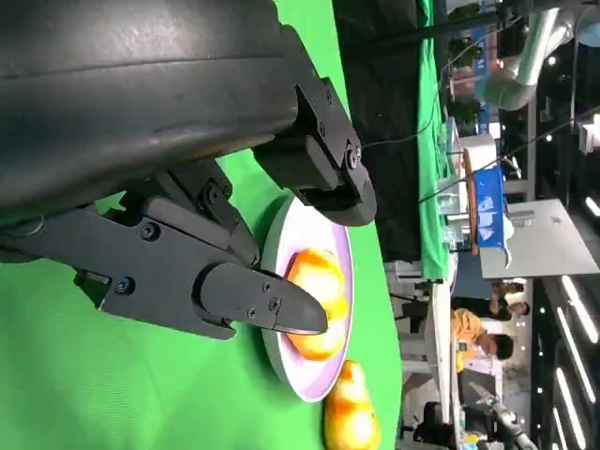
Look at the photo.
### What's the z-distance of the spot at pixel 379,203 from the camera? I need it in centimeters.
In camera coordinates, the spot at pixel 379,203 has a depth of 104.5 centimeters.

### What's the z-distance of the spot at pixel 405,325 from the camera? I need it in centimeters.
In camera coordinates, the spot at pixel 405,325 has a depth of 304.0 centimeters.

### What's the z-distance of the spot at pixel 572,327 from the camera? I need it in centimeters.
In camera coordinates, the spot at pixel 572,327 has a depth of 456.3 centimeters.

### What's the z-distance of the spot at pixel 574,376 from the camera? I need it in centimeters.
In camera coordinates, the spot at pixel 574,376 has a depth of 452.8 centimeters.

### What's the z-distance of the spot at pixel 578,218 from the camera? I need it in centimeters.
In camera coordinates, the spot at pixel 578,218 has a depth of 511.0 centimeters.

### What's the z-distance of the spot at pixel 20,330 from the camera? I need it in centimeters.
In camera coordinates, the spot at pixel 20,330 has a depth of 13.0 centimeters.

